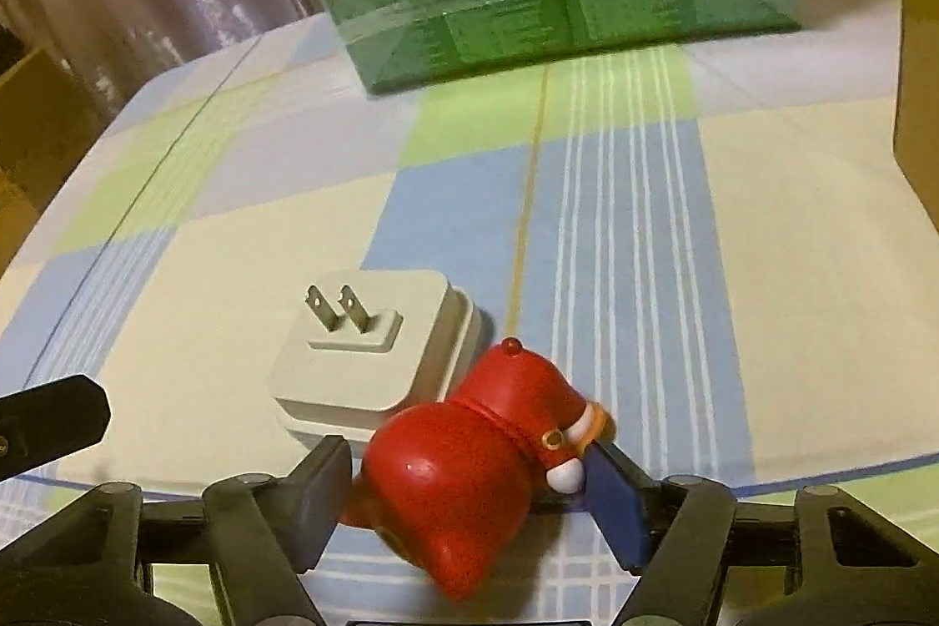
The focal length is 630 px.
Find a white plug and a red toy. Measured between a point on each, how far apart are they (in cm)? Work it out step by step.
White plug: pixel (397, 344), depth ≈ 19.2 cm
Red toy: pixel (449, 480), depth ≈ 14.5 cm
Gap in the image plane ≈ 3.4 cm
Depth gap = 19.2 - 14.5 = 4.7 cm
Distance = √(gap in the image plane² + depth gap²) = √(3.4² + 4.7²) = 5.8 cm
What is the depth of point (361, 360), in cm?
19.3
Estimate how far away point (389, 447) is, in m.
0.15
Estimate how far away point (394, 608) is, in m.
0.16
